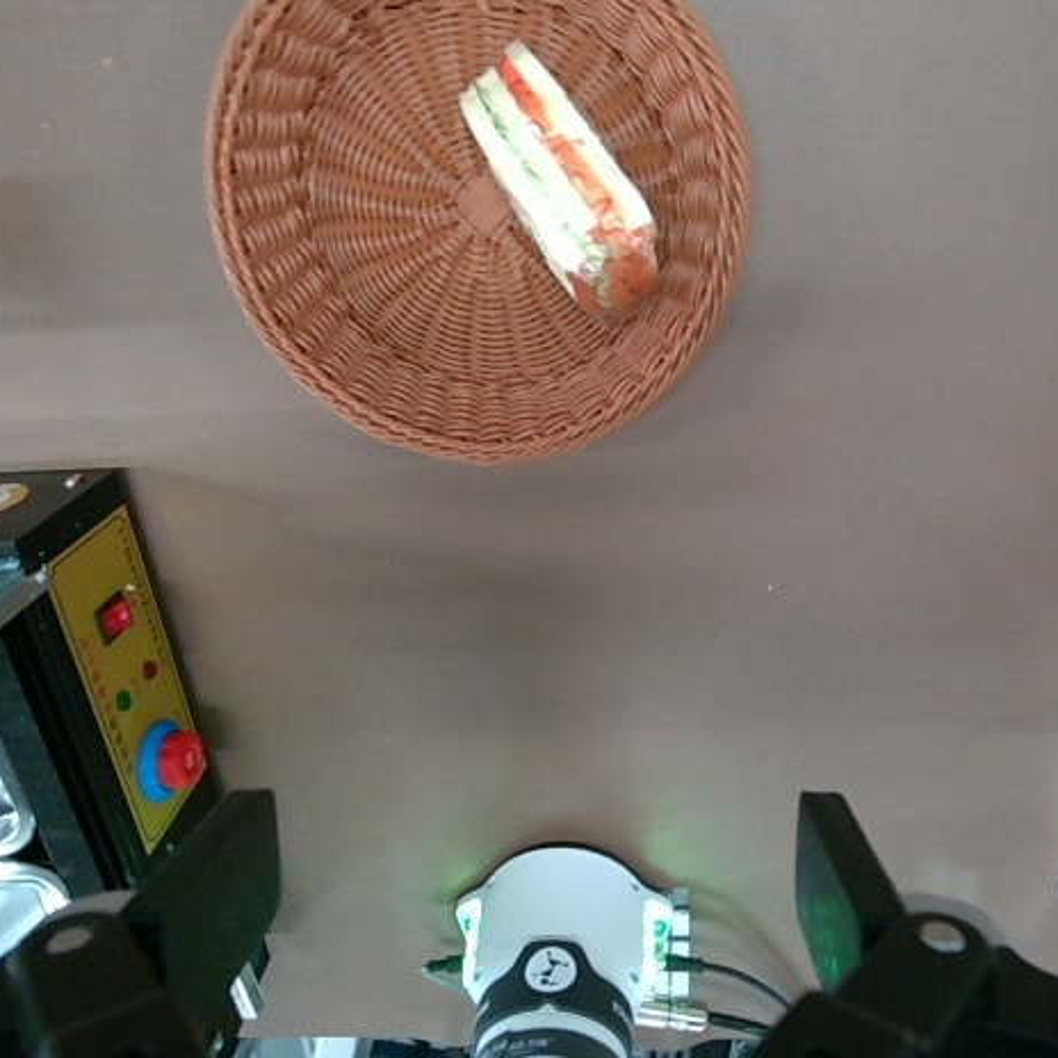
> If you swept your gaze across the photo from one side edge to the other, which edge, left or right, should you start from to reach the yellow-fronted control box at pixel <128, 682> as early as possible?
Left.
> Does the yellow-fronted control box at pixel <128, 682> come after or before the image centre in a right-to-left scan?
After.
